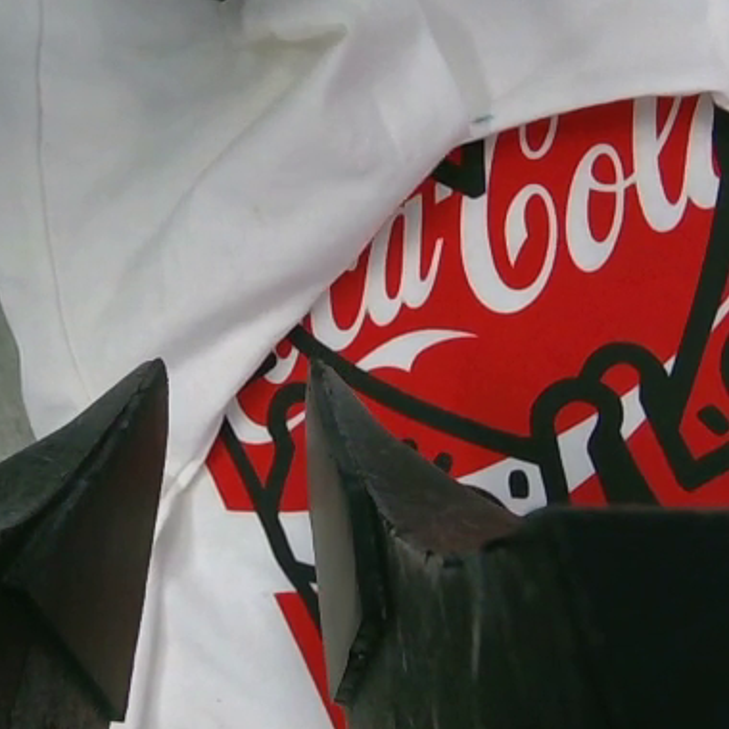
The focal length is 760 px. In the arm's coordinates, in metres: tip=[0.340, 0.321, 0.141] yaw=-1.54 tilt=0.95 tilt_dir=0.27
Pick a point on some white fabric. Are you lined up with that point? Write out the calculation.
White fabric: at (179, 158)
Where the gripper would land if it went straight down: (357, 352)
Error right in the picture ~ -0.065 m
Error up in the picture ~ 0.071 m
Picture right, in the arm's axes = (cos(yaw), sin(yaw)) = (cos(-1.54), sin(-1.54)) = (0.031, -1.000)
Picture up, in the arm's axes = (-sin(yaw), cos(yaw)) = (1.000, 0.031)
Move = error right * picture right + error up * picture up = -0.065 * (0.031, -1.000) + 0.071 * (1.000, 0.031) = (0.069, 0.067) m
Target = tip + move = (0.340, 0.321) + (0.069, 0.067) = (0.409, 0.388) m
Length of the move = sqrt(0.069**2 + 0.067**2) = 0.096 m
Lined up (within 0.02 m)? 0.096 >= 0.02, so no
